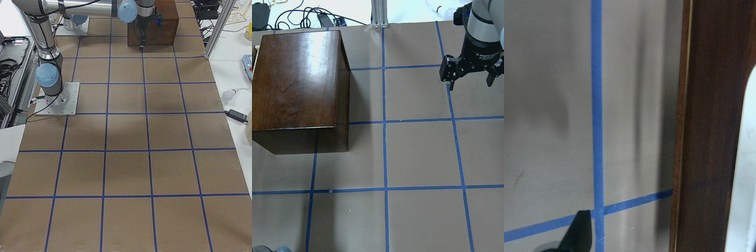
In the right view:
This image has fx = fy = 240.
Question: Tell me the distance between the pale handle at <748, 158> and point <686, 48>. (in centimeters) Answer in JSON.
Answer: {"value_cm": 16.9}

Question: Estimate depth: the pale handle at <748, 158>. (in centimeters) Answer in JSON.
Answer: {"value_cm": 11.5}

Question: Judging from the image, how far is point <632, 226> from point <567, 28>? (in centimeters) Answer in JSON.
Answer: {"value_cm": 21.4}

